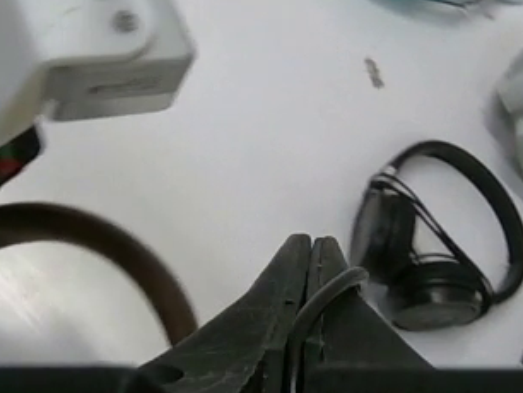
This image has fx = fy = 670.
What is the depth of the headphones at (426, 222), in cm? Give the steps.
True size ≈ 13.3 cm
Opposite edges: (387, 165), (486, 309)
Apparent size = √((486 - 387)² + (309 - 165)²) = 175 px
Distance from the camera = focal length · true size / apparent size = 670 · 13.3 / 175 = 50.9 cm
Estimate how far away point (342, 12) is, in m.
0.622
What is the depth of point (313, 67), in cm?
58.4
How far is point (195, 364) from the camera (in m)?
0.078
